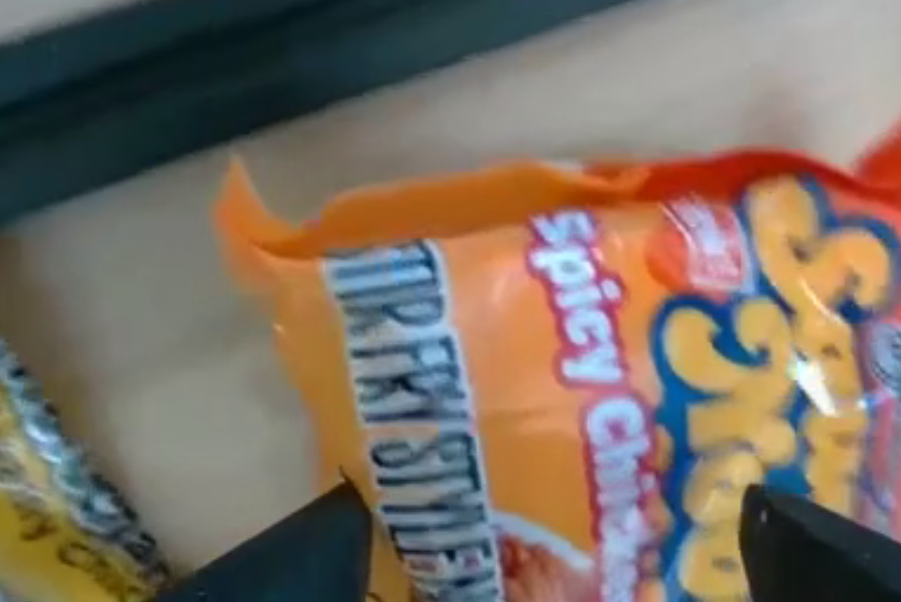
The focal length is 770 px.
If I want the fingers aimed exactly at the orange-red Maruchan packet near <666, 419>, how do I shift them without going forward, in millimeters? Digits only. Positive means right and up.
(16, 13)
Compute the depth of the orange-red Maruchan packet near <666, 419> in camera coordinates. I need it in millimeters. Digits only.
108
